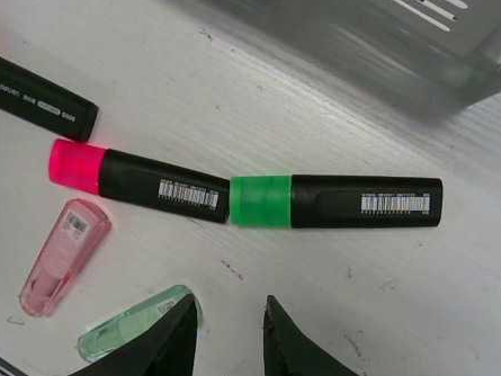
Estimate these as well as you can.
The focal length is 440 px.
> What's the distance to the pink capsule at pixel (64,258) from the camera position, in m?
Estimated at 0.260 metres.
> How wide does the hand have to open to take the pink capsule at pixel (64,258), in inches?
Close to 1.0 inches.
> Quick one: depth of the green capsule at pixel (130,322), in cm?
The camera is 26.0 centimetres from the green capsule at pixel (130,322).
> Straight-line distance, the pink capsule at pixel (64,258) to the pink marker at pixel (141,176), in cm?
That's roughly 7.1 centimetres.
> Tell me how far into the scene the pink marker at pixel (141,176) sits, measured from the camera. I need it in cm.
Depth: 23.7 centimetres.
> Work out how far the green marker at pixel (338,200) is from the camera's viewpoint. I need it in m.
Depth: 0.218 metres.
